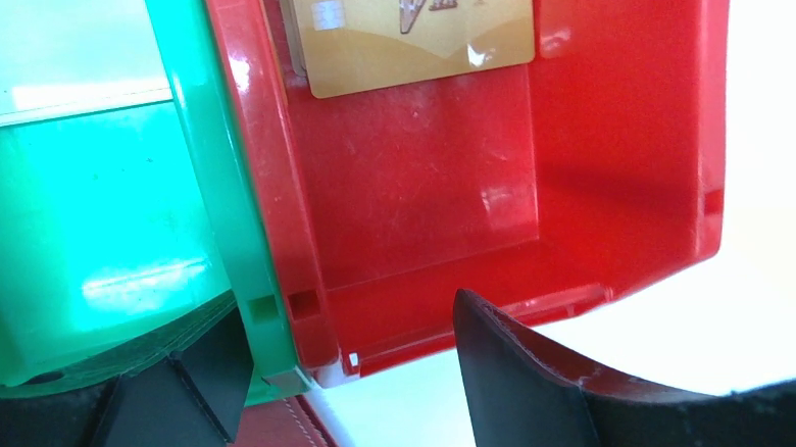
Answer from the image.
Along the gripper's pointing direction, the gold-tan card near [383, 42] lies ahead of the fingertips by 6.9 cm.
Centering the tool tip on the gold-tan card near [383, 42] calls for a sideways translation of 0.9 cm to the right.
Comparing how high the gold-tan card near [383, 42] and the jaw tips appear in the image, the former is higher.
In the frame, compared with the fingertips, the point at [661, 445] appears lower.
